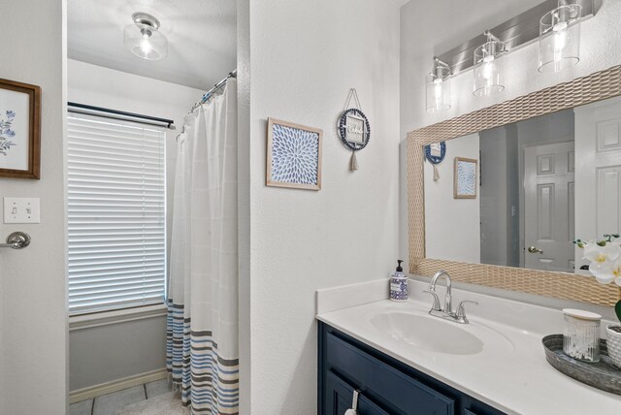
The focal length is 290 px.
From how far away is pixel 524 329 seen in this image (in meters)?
1.17

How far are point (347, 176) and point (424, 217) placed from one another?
49cm

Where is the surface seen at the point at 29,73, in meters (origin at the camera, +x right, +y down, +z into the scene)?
(-1.14, -0.54, 1.19)

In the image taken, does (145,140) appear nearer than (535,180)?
No

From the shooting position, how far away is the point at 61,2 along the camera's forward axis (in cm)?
124

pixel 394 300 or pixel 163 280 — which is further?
pixel 163 280

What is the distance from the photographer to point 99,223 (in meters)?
2.15

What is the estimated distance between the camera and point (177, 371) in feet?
6.68

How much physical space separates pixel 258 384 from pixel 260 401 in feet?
0.25

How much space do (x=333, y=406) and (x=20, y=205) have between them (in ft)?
4.99

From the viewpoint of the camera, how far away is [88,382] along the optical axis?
2.08 m

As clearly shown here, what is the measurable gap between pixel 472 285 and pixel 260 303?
973mm

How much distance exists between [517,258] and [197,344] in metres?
1.68

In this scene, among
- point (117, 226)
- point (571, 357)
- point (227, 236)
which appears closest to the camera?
point (571, 357)

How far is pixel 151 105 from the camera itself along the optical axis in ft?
7.73

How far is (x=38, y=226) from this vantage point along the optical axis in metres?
1.21

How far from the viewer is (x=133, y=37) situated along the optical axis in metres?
1.70

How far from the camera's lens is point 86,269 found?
2.11m

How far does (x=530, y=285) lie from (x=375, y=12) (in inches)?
60.6

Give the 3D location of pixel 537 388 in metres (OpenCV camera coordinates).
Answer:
(0.59, 0.47, 0.77)

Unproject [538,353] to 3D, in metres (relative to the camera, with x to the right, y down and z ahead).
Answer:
(0.76, 0.48, 0.98)

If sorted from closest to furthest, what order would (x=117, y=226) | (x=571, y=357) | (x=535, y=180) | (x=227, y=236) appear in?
1. (x=571, y=357)
2. (x=535, y=180)
3. (x=227, y=236)
4. (x=117, y=226)

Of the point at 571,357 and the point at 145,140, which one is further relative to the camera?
the point at 145,140
